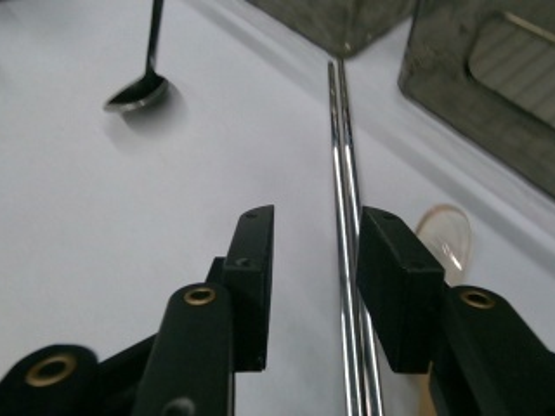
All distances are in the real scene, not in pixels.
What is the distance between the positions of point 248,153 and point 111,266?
3.36 inches

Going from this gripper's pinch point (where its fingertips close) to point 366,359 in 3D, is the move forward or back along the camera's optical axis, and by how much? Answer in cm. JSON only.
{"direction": "forward", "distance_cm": 2.8}

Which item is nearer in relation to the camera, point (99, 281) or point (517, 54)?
point (99, 281)

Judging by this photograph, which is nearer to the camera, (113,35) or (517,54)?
(517,54)

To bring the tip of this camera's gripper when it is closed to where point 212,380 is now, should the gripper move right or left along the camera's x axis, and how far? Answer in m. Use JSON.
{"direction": "left", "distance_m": 0.017}

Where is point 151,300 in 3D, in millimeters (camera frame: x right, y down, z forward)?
(-54, 40, 162)

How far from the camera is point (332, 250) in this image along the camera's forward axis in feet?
0.540

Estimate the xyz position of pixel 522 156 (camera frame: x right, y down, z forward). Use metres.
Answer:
(0.109, -0.023, 0.166)

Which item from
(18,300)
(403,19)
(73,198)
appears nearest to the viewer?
(18,300)

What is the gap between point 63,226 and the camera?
0.611ft

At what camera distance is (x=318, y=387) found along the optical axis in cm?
13.8

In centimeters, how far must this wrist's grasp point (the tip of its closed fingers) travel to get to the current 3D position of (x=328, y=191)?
7.0

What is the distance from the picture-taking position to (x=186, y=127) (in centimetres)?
21.0

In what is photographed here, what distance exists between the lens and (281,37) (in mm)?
239

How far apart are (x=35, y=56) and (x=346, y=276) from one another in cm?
25.7

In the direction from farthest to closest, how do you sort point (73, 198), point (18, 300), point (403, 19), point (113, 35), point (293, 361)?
1. point (113, 35)
2. point (403, 19)
3. point (73, 198)
4. point (18, 300)
5. point (293, 361)

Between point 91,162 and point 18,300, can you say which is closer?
point 18,300

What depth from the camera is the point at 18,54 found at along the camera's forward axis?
0.261 metres

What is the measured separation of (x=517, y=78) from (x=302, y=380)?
0.188 metres

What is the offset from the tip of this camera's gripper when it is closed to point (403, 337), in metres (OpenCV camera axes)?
(0.014, 0.017, -0.043)

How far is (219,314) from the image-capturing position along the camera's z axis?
6.0 cm

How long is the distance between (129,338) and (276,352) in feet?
0.201

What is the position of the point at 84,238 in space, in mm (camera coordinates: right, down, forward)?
(-93, 15, 182)

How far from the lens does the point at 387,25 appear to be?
22.3 cm

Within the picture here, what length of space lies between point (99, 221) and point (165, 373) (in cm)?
15.6

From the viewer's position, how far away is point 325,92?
21.1 centimetres
